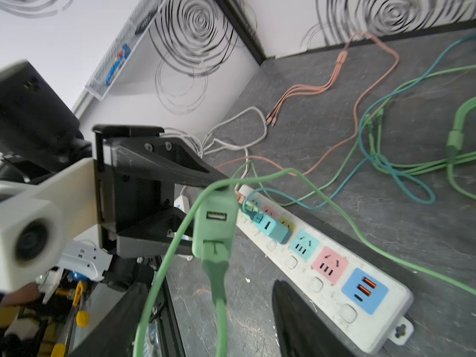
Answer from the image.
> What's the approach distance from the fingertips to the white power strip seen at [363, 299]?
Measured along the approach axis, the fingertips are short of the white power strip seen at [363, 299] by 0.080 metres.
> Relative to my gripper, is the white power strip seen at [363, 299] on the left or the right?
In this image, the white power strip seen at [363, 299] sits on the gripper's right.
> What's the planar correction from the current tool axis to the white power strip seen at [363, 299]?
The sideways and vertical offset from the gripper's axis to the white power strip seen at [363, 299] is 0.176 metres right and 0.130 metres down.
